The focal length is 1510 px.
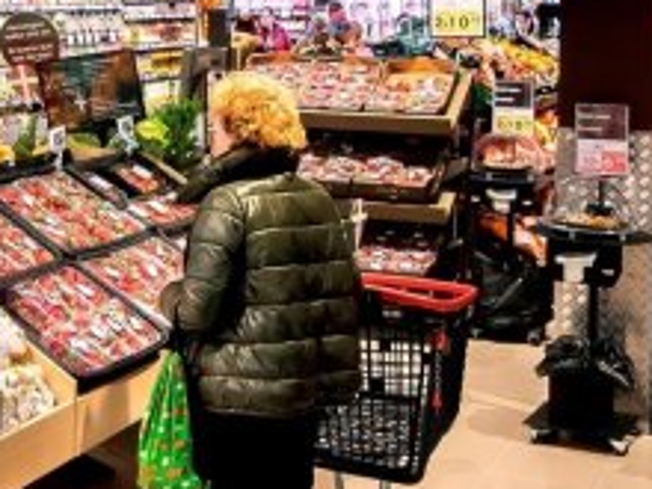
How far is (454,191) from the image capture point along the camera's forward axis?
7741mm

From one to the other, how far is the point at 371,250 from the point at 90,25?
6503mm

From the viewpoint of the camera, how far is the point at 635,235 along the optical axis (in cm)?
595

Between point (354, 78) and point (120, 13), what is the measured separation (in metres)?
6.70

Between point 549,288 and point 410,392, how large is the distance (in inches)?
167

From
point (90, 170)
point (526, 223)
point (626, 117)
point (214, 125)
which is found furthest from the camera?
point (526, 223)

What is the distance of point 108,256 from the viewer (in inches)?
179

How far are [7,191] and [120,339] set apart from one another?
696mm

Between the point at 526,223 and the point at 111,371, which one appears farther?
the point at 526,223

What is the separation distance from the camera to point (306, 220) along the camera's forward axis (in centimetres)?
362

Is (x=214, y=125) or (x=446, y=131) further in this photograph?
(x=446, y=131)

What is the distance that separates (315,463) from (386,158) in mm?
3651

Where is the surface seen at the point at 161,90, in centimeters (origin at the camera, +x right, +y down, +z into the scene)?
(-148, -139, 1366)

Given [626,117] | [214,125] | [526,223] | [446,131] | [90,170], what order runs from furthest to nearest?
[526,223] → [446,131] → [626,117] → [90,170] → [214,125]

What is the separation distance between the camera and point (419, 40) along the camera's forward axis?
12.6 metres

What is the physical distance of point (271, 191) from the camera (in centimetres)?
361

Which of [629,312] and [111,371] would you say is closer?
[111,371]

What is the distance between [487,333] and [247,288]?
4675 mm

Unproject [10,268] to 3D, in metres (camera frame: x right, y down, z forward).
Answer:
(-0.86, 0.06, 4.12)

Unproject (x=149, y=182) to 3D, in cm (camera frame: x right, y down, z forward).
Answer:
(-61, -21, 523)

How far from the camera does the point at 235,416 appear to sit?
360cm

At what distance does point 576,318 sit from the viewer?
21.5 feet

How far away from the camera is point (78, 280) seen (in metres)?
4.31
